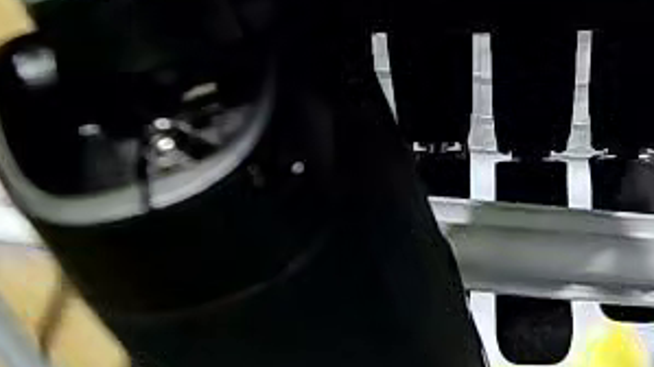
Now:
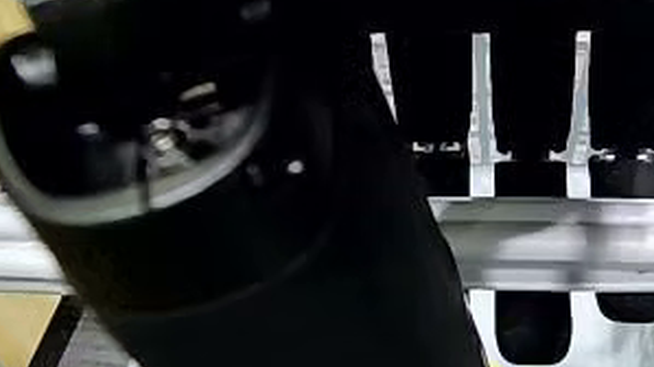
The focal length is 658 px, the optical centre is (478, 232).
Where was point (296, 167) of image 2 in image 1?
on the gripper
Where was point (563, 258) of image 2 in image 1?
moved
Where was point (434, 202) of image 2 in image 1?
on the gripper
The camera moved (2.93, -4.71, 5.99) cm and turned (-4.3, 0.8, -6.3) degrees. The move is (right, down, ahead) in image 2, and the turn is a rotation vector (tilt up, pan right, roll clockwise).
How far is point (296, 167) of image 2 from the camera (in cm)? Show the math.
Match in image 1: it moves with the camera, so can't triangulate
Estimated depth ≈ 5.1 cm
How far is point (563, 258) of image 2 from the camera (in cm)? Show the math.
Match in image 1: it moved, so can't triangulate
Estimated depth ≈ 9.8 cm
